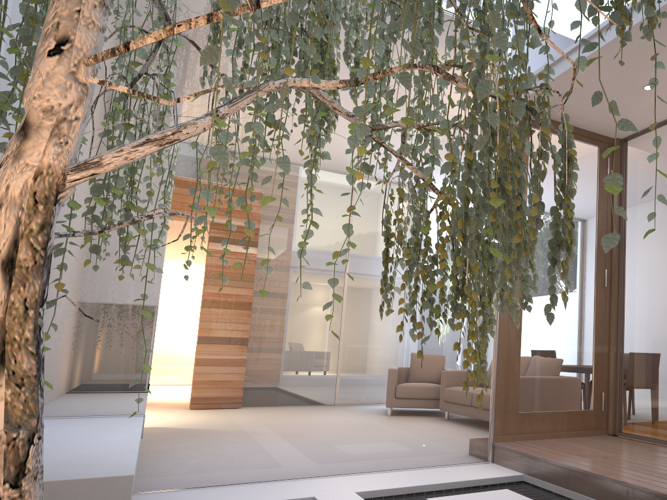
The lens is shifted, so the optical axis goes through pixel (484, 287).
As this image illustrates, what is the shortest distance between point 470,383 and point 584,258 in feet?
4.60

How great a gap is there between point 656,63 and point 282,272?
2555mm

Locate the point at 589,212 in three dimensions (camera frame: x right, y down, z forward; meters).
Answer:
(0.82, -0.61, 4.46)

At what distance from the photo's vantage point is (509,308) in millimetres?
1029

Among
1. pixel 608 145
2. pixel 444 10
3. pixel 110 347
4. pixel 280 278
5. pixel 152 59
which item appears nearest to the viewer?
pixel 152 59

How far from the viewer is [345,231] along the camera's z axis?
1491mm

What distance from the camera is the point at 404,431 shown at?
11.5 ft

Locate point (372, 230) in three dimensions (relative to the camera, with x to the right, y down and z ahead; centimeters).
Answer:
(-74, -36, 349)

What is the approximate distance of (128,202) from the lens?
5.23 feet

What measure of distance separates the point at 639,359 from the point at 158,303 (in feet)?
10.7

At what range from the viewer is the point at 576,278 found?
4339mm

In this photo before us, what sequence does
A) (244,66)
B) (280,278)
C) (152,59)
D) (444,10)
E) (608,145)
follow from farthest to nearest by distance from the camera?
(608,145)
(444,10)
(280,278)
(244,66)
(152,59)

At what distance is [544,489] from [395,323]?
1390mm

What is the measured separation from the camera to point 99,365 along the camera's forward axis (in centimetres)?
271

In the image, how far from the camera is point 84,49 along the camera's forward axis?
0.83 m

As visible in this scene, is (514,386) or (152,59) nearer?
(152,59)

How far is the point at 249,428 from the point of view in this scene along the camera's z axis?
3.03 metres

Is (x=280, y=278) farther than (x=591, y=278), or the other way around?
(x=591, y=278)

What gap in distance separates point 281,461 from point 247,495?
32cm

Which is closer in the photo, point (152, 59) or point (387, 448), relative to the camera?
point (152, 59)

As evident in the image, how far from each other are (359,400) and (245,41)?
2.43 meters

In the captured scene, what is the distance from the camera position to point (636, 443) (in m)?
3.97

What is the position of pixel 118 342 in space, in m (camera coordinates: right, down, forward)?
(-1.85, 0.28, 2.76)
